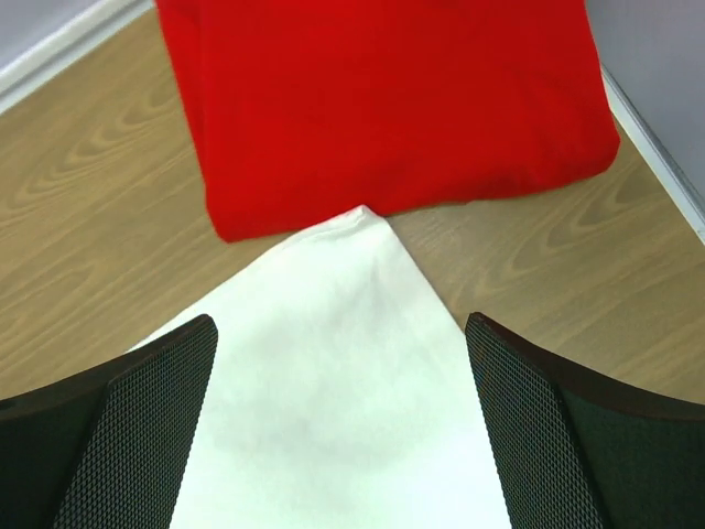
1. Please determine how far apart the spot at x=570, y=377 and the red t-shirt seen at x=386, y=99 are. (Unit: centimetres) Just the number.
21.2
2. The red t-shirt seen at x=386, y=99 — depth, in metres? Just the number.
0.259
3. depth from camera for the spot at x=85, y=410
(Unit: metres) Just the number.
0.078
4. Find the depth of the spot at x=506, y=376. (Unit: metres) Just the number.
0.110
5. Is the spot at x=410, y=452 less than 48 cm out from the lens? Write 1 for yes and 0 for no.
1
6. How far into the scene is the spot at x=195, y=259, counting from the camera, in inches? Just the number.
11.8
